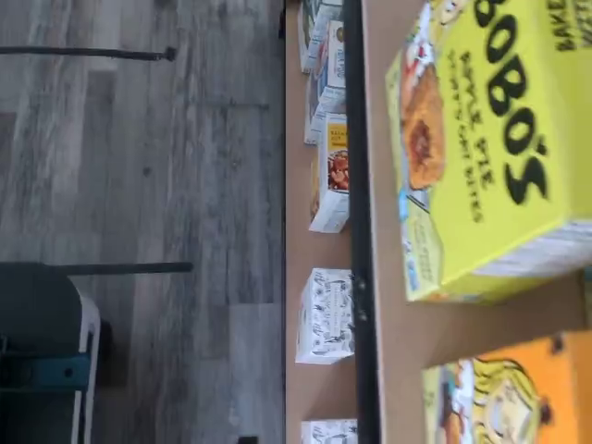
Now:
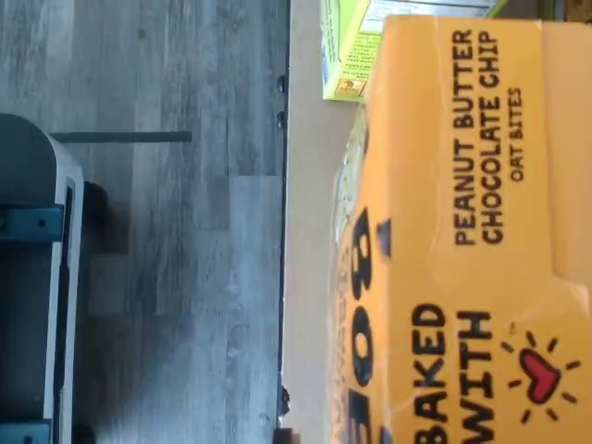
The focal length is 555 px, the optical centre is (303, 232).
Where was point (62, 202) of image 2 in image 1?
[84, 348]
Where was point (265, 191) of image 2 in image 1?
[265, 318]
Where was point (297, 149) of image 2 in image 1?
[389, 347]
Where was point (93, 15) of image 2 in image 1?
[100, 154]
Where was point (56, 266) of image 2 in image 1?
[77, 415]
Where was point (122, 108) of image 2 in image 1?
[125, 241]
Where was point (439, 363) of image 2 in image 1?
out of view
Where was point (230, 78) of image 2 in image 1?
[230, 211]
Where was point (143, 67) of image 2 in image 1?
[147, 202]
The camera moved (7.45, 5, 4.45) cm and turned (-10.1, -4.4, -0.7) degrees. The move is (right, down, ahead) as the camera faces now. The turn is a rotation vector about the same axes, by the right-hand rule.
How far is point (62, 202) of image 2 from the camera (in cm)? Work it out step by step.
In image 1: (84, 348)
Lens distortion: small
Corrected for the turn = (84, 348) rotated by (10.1, 4.4, 0.7) degrees = (135, 244)
Parallax in x = 135 - 62 = 73 px
Pixels from centre = 135 - 303 = -168 px
Depth = (focal length * move right - pixels from centre * move ahead) / parallax = (555 * 7.45 - (-168) * 4.45) / 73 = (4134.75 - (-747.6)) / 73 = 4882.35 / 73 = 66.9 cm
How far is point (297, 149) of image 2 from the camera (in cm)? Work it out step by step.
In image 1: (389, 347)
Lens distortion: small
Corrected for the turn = (389, 347) rotated by (10.1, 4.4, 0.7) degrees = (430, 250)
Parallax in x = 430 - 297 = 133 px
Pixels from centre = 430 - 303 = 127 px
Depth = (focal length * move right - pixels from centre * move ahead) / parallax = (555 * 7.45 - 127 * 4.45) / 133 = (4134.75 - 565.15) / 133 = 3569.6 / 133 = 26.8 cm
